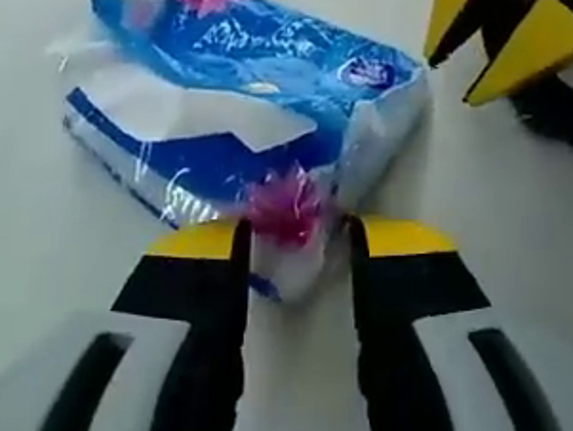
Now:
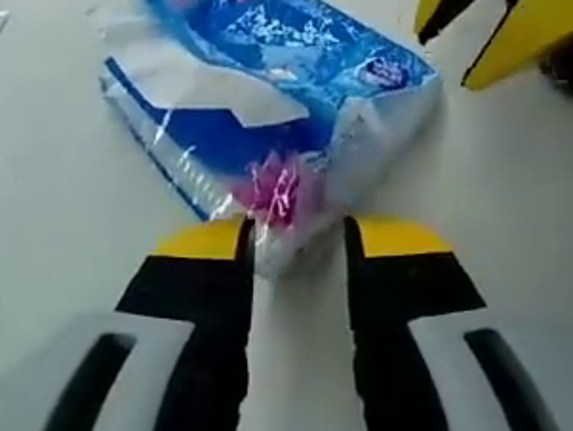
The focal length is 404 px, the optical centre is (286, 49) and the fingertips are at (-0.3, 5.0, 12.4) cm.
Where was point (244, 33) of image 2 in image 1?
[212, 50]
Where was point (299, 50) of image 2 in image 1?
[275, 60]
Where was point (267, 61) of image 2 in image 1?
[243, 76]
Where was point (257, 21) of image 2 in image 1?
[224, 36]
